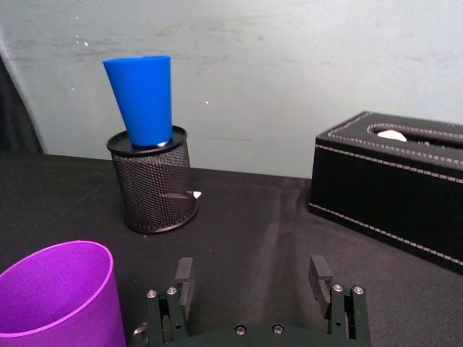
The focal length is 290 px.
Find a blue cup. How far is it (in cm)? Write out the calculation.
Position in the image: (139, 79)
Endpoints: (136, 57), (140, 145)
Span in the image = √((140 - 136)² + (145 - 57)²) = 88 px
Physical span ≈ 8.4 cm
Distance = focal length × physical span / span in the image = 290 × 8.4 / 88 = 27.7 cm
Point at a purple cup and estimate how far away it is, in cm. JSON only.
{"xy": [60, 300], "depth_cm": 17.9}
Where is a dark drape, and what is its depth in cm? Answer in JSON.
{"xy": [18, 136], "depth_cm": 86.3}
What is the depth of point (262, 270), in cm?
25.9
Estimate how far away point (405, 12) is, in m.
0.494
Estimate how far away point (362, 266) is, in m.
0.257
